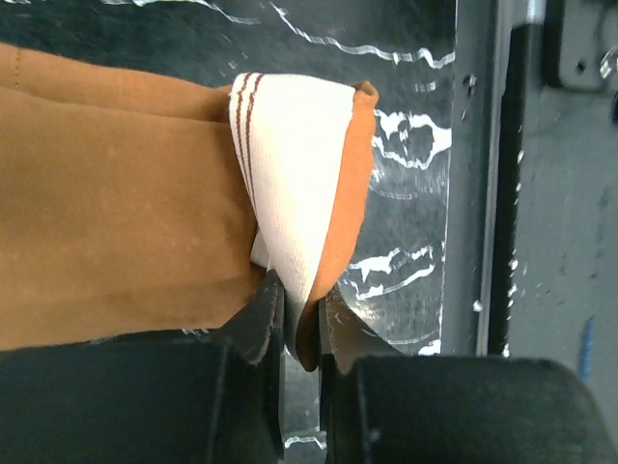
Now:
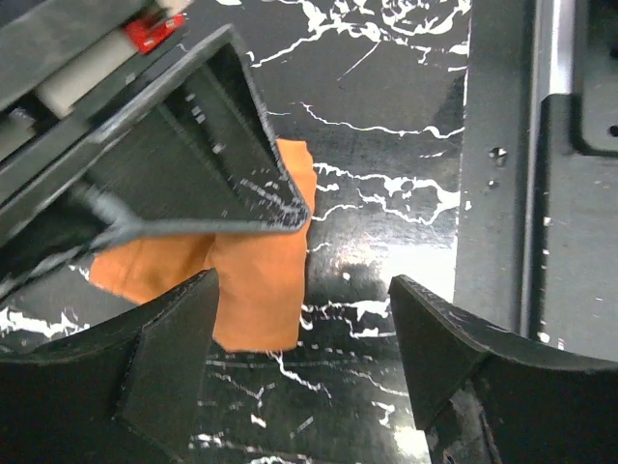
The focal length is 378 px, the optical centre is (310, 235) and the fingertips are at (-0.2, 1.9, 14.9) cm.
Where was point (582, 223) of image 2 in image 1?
[545, 157]
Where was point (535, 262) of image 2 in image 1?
[499, 197]
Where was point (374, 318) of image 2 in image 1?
[378, 276]
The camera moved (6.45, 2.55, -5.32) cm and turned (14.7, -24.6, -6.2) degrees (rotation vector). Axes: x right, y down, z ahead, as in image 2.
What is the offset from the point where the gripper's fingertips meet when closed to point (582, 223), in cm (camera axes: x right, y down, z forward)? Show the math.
Match in image 1: (545, 157)
Lens distortion: small
Without the rotation = (545, 157) rotated by (-14.7, 24.6, 6.2) degrees = (878, 293)
Shift in x = 878 - 582 = 296 px
Pixels from centre = 878 - 310 = 568 px
Depth = (focal length · move right - pixels from centre · move ahead) / shift = (378 · 6.45 - 568 · (-5.32)) / 296 = (2438.1 - (-3021.76)) / 296 = 5459.86 / 296 = 18.4 cm
Right of the camera ≈ 13.5 cm
Down from the camera ≈ -0.6 cm
Offset = (right, down, depth) - fingertips = (13.5, -0.6, 18.4) - (-0.2, 1.9, 14.9) = (13.7, -2.5, 3.5) cm
Between the fingers? no
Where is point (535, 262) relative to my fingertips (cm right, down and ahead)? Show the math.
Match in image 1: (499, 197)
Lens distortion: small
Without the rotation = (499, 197) rotated by (-14.7, 24.6, 6.2) degrees = (785, 343)
Shift in x = 785 - 535 = 250 px
Pixels from centre = 785 - 310 = 475 px
Depth = (focal length · move right - pixels from centre · move ahead) / shift = (378 · 6.45 - 475 · (-5.32)) / 250 = (2438.1 - (-2527)) / 250 = 4965.1 / 250 = 19.9 cm
Right of the camera ≈ 12.0 cm
Down from the camera ≈ 1.4 cm
Offset = (right, down, depth) - fingertips = (12.0, 1.4, 19.9) - (-0.2, 1.9, 14.9) = (12.2, -0.5, 5.0) cm
Between the fingers? no
